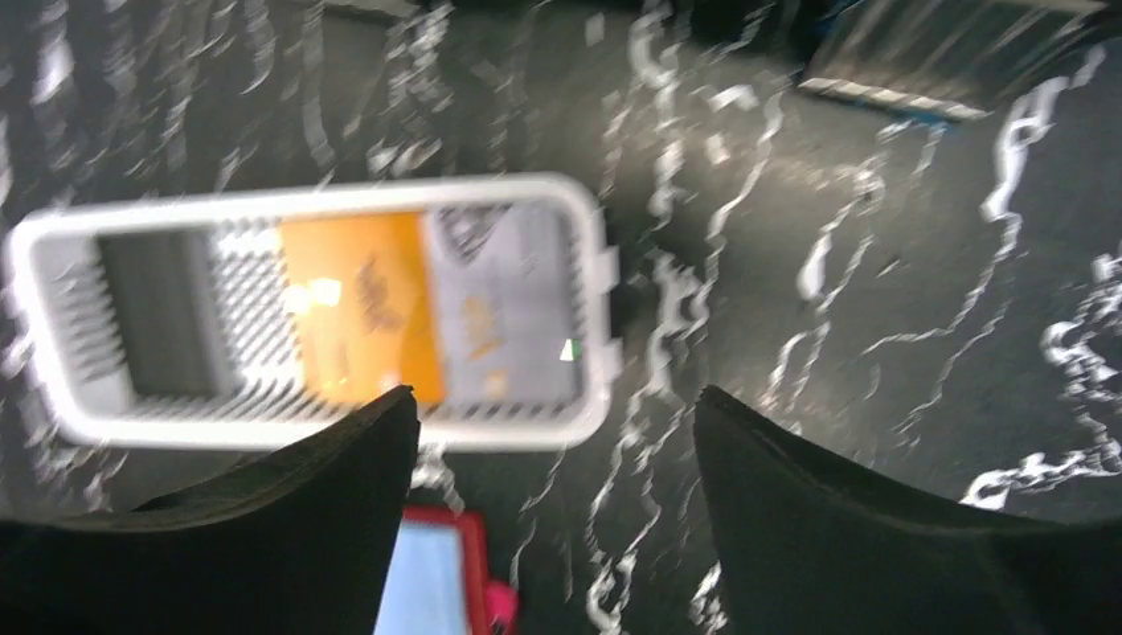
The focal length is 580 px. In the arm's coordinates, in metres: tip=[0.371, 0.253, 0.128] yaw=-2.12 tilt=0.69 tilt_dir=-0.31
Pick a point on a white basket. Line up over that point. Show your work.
White basket: at (270, 416)
Where the gripper would land: (597, 324)
Offset right in the image: about -0.165 m
Offset up in the image: about -0.055 m
Image right, in the arm's axes = (cos(yaw), sin(yaw)) = (cos(-2.12), sin(-2.12)) = (-0.522, -0.853)
Image up, in the arm's axes = (-sin(yaw), cos(yaw)) = (0.853, -0.522)
Move = offset right * image right + offset up * image up = -0.165 * (-0.522, -0.853) + (-0.055) * (0.853, -0.522) = (0.039, 0.169) m
Goal = tip + move = (0.371, 0.253) + (0.039, 0.169) = (0.410, 0.422) m
Distance to move = sqrt(0.039^2 + 0.169^2) = 0.173 m
Lined up to begin with (within 0.02 m)? 0.173 >= 0.02, so no
